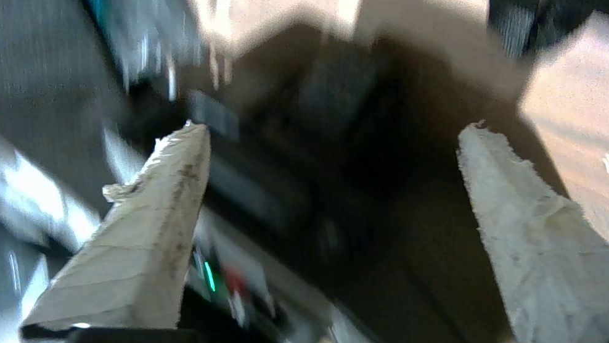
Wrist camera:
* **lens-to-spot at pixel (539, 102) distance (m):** 0.344
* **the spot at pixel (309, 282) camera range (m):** 0.265
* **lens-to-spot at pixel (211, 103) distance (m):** 0.355
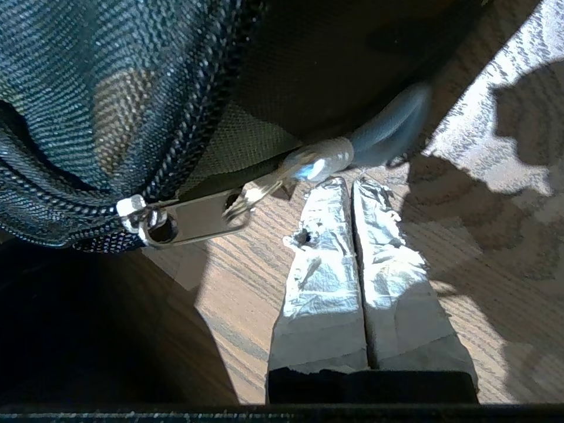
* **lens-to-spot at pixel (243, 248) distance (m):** 0.294
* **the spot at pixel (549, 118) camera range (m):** 0.172
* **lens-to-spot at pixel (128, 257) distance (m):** 0.359
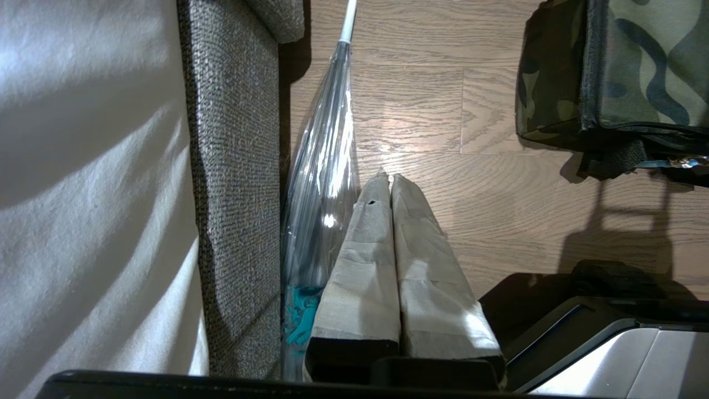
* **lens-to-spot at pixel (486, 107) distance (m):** 0.555
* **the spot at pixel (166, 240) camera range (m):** 0.204
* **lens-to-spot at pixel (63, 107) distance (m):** 0.136
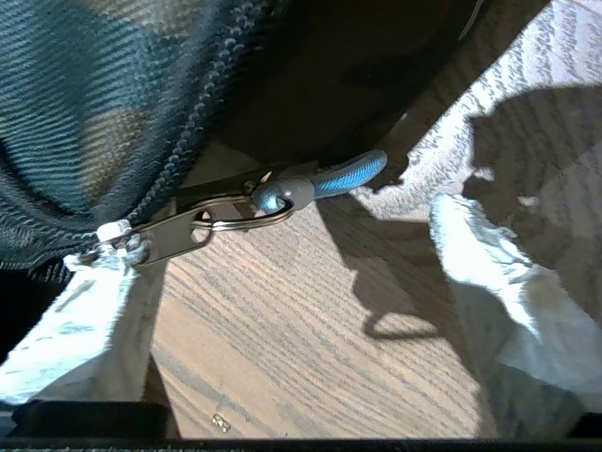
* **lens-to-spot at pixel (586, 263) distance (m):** 0.205
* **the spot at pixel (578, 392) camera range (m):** 0.068
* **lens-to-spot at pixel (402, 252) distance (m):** 0.234
